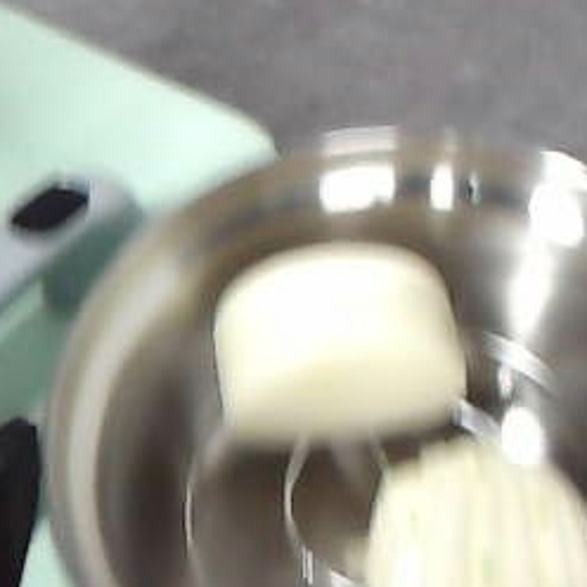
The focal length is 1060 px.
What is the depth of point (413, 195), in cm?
27.8
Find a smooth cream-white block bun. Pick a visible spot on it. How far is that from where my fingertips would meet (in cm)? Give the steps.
Where the fingertips would meet: pixel (321, 451), depth ≈ 12.3 cm
Smooth cream-white block bun: pixel (337, 346), depth ≈ 25.1 cm
Forward = object depth - fingertip depth = 25.1 - 12.3 = 12.8 cm
Right of the fingertips ≈ 0.5 cm
Down from the fingertips ≈ 0.6 cm
Total distance = √(forward² + right² + down²) = √(12.8² + 0.5² + 0.6²) = 12.8 cm
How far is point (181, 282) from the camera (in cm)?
26.2
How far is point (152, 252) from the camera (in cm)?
25.4
